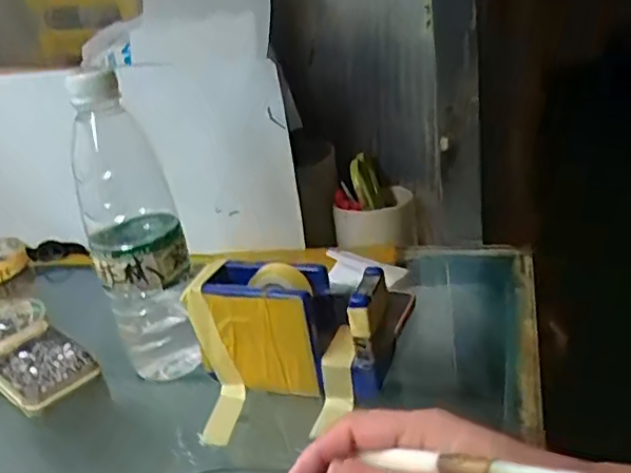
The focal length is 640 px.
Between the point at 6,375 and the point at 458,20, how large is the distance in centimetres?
48.9

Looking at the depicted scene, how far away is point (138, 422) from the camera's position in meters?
0.739

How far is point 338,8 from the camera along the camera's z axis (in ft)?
2.183

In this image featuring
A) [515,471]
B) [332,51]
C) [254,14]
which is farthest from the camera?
[332,51]

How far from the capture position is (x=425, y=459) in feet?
0.914

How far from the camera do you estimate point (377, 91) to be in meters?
0.673

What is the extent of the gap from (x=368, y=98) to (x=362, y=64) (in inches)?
1.42

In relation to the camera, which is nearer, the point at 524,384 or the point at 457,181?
the point at 524,384

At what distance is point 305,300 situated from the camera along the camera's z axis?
1.341ft

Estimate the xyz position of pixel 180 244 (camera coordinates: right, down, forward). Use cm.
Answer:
(-9.7, 0.6, 45.6)

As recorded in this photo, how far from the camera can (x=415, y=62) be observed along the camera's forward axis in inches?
23.84

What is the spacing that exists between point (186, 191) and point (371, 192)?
0.188 metres

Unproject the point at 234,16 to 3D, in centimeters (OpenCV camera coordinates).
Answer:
(-7.9, -21.4, 61.9)

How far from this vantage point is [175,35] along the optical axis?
2.109ft

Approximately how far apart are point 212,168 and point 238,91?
0.077m

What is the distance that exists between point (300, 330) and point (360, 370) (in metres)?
0.047

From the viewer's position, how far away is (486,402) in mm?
695

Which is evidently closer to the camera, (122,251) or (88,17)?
(122,251)

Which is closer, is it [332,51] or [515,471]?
[515,471]

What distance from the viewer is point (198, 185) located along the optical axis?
629 millimetres

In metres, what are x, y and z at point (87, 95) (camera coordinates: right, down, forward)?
(-0.148, -0.091, 0.410)

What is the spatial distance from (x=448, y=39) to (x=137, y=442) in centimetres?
55.9

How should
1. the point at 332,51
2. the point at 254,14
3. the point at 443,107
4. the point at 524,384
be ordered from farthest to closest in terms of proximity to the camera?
the point at 443,107 > the point at 332,51 > the point at 254,14 > the point at 524,384
